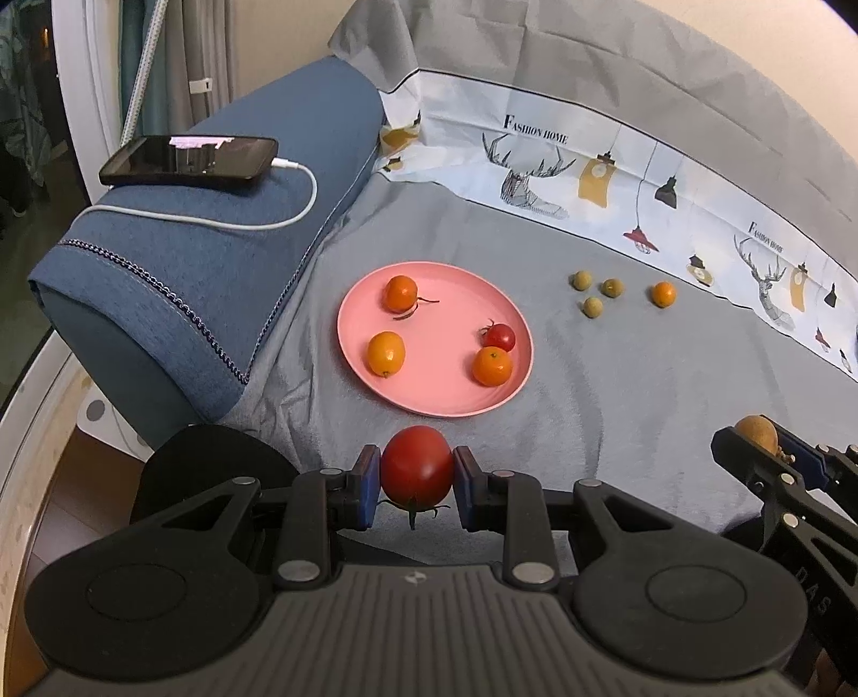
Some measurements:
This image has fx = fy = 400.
> The pink plate less wide than 8 cm? Return JSON.
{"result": false}
> Which object has the greater depth, the small red tomato at (498,337) or the orange fruit? Return JSON.
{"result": "orange fruit"}
> Need the closer of the pink plate and the blue cushion to the camera. Return JSON.
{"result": "blue cushion"}
> How far are the small red tomato at (498,337) and the blue cushion at (204,251) from each other in cm? Return JSON.
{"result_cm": 28.5}
> I want to know how far the phone is from the camera. Measure in cm. Return JSON.
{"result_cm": 26.4}
> How far is the big red tomato at (417,465) from me, looking through this camera in cm? Return JSON.
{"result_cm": 12.9}
